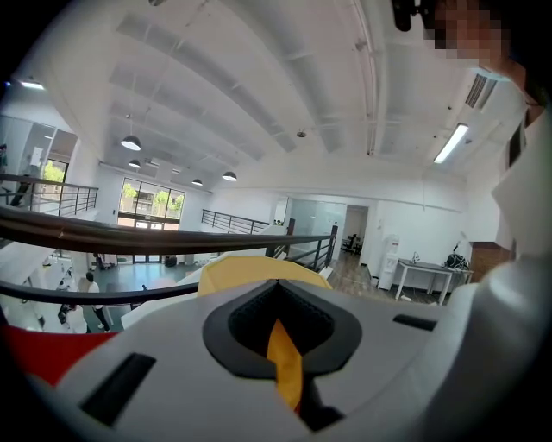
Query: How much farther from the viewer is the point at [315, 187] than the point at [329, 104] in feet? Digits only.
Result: 4.9
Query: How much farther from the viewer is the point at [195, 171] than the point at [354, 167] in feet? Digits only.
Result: 7.4
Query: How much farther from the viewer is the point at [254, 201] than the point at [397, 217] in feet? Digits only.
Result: 7.5
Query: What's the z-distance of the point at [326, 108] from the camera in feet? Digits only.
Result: 7.4
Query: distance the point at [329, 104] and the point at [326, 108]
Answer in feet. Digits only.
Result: 0.4
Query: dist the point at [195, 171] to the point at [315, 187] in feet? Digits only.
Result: 17.6
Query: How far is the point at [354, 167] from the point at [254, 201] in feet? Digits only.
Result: 11.5
